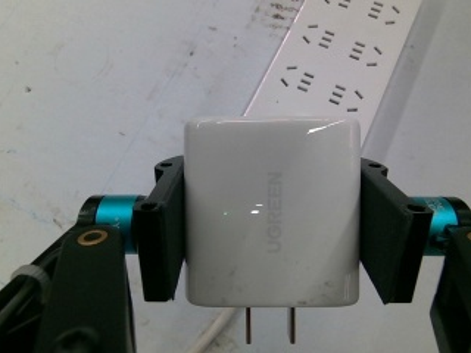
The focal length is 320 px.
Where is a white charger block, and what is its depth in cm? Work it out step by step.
Location: (271, 166)
Edge pixels: (187, 211), (358, 211)
Apparent size = 358 - 187 = 171 px
Actual size ~ 4.9 cm
Distance = focal length * actual size / apparent size = 320 * 4.9 / 171 = 9.2 cm
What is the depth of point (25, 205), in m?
0.254
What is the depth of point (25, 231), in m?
0.248
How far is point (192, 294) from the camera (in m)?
0.092
